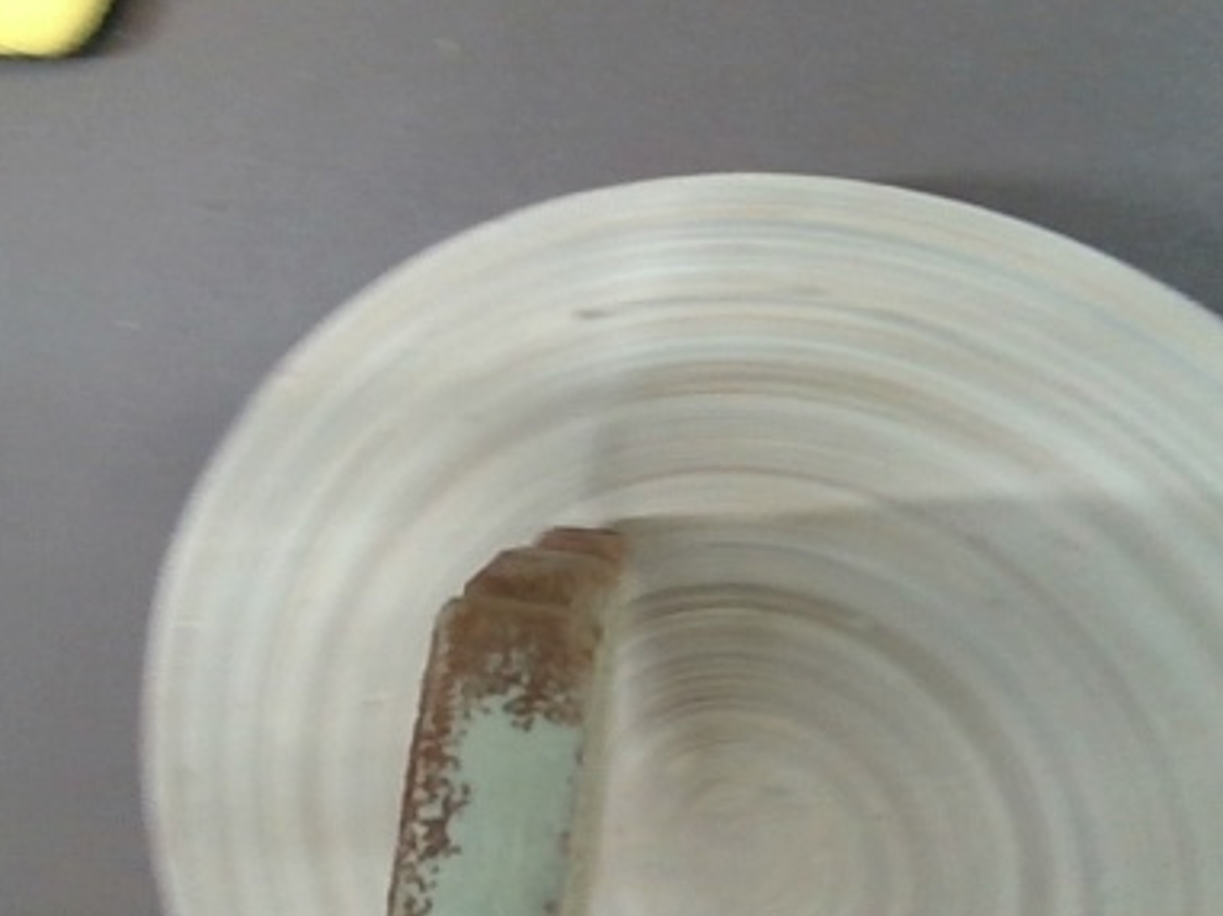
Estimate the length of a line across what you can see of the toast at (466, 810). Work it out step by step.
Physical size: about 2.0 cm
Endpoints: (405, 801), (576, 828)
Size in the image = sqrt((576 - 405)^2 + (828 - 801)^2) = 173 px
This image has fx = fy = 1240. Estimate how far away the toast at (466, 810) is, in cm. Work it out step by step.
Depth = focal length * physical size / size in the image = 1240 * 2.0 / 173 = 14.3 cm
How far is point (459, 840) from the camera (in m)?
0.137
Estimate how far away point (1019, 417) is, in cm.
22.3
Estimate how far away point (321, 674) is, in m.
0.310
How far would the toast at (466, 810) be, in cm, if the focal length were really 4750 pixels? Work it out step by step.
Depth = focal length * physical size / size in the image = 4750 * 2.0 / 173 = 54.9 cm
